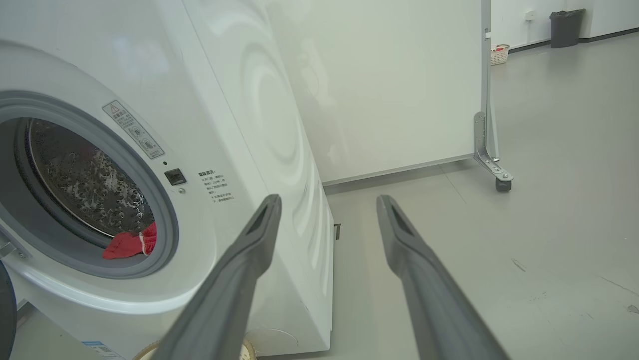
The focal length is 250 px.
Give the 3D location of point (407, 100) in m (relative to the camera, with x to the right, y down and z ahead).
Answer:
(0.300, -0.335, 0.831)

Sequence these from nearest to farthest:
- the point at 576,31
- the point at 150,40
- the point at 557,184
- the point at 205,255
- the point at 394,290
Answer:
the point at 150,40, the point at 205,255, the point at 394,290, the point at 557,184, the point at 576,31

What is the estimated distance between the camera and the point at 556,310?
0.475 meters

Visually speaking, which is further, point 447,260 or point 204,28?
point 447,260

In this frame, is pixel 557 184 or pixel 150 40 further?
pixel 557 184

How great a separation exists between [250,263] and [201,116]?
247 mm

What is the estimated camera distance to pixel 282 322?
1.518 ft

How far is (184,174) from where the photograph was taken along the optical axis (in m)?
0.321

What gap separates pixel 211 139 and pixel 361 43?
2.208 ft

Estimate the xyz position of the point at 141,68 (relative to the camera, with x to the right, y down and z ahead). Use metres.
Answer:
(-0.188, -0.137, 0.251)

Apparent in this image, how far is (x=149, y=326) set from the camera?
49.0 centimetres

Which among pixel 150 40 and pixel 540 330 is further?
pixel 540 330

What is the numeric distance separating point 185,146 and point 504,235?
2.595 feet

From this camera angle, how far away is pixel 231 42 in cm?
35.7

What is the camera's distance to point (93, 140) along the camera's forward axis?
30.3cm

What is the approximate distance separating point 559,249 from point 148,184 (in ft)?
2.887

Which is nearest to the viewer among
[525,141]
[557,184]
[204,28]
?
[204,28]

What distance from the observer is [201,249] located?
388mm

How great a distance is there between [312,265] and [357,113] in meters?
0.583

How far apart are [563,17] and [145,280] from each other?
382.0cm

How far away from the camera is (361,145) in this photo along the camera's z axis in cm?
92.4

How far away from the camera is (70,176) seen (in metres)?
0.497

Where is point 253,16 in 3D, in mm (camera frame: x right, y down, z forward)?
(-133, -364, 481)
